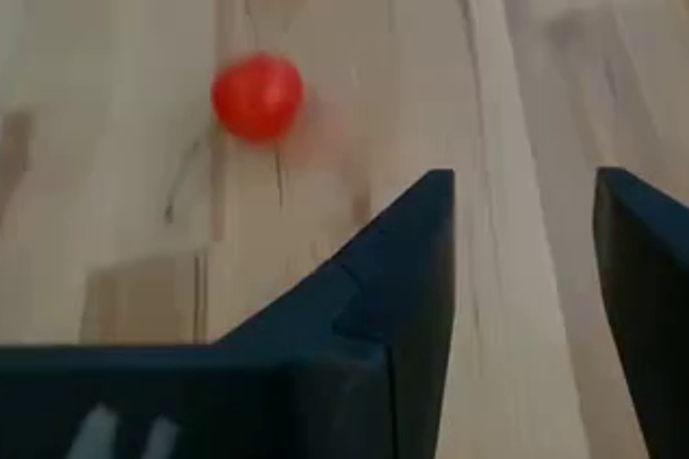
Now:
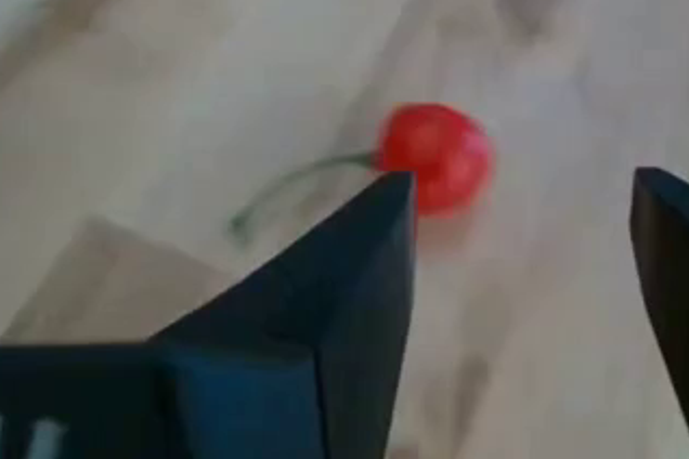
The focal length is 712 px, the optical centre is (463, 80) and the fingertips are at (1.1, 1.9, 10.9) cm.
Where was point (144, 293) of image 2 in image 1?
[145, 296]
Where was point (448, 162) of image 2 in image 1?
[264, 95]
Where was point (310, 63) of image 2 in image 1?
[170, 88]
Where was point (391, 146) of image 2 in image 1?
[225, 105]
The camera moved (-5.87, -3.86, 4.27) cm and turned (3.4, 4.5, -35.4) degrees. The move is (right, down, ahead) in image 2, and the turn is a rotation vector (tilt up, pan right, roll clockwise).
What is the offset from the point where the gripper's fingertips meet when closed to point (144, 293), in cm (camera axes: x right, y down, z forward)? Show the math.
Match in image 1: (145, 296)
Lens distortion: small
Without the rotation = (145, 296) rotated by (-3.4, -4.5, 35.4) degrees = (-10, 95)
Disparity in y = 95 - 293 = -198 px
Pixels from centre = 95 - 80 = 15 px
Depth = (focal length * move down - pixels from centre * move ahead) / disparity = (712 * (-3.86) - 15 * 4.27) / (-198) = (-2748.32 - 64.05) / (-198) = -2812.37 / (-198) = 14.2 cm
Right of the camera = (x - centre x) * depth / focal length = (144 - 463) * 14.2 / 712 = -6.4 cm
Down from the camera = (y - centre y) * depth / focal length = (293 - 80) * 14.2 / 712 = 4.2 cm
Offset = (right, down, depth) - fingertips = (-6.4, 4.2, 14.2) - (1.1, 1.9, 10.9) = (-7.5, 2.3, 3.3) cm
Between the fingers? no
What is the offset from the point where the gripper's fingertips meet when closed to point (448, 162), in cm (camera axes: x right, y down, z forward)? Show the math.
Match in image 1: (264, 95)
Lens distortion: small
Without the rotation = (264, 95) rotated by (-3.4, -4.5, 35.4) degrees = (222, -2)
Disparity in x = 222 - 448 = -226 px
Pixels from centre = 222 - 463 = -241 px
Depth = (focal length * move right - pixels from centre * move ahead) / disparity = (712 * (-5.87) - (-241) * 4.27) / (-226) = (-4179.44 - (-1029.07)) / (-226) = -3150.37 / (-226) = 13.9 cm
Right of the camera = (x - centre x) * depth / focal length = (448 - 463) * 13.9 / 712 = -0.3 cm
Down from the camera = (y - centre y) * depth / focal length = (162 - 80) * 13.9 / 712 = 1.6 cm
Offset = (right, down, depth) - fingertips = (-0.3, 1.6, 13.9) - (1.1, 1.9, 10.9) = (-1.4, -0.3, 3.0) cm
Between the fingers? no
